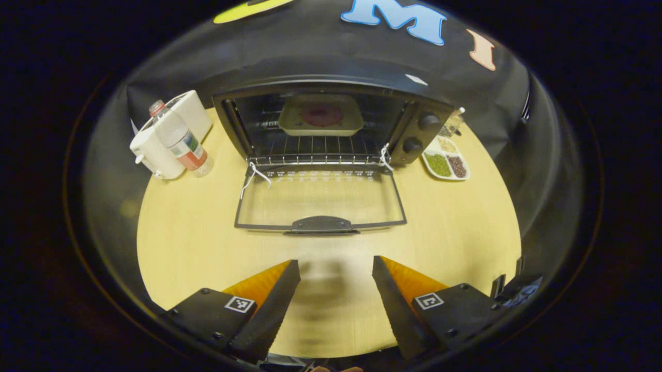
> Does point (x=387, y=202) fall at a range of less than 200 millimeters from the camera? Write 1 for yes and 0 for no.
0
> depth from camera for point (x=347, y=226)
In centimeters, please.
22.7 centimeters
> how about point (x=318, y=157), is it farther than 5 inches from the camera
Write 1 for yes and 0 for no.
1
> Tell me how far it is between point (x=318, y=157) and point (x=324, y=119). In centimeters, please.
9.5 centimeters
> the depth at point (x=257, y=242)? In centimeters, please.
24.4 centimeters
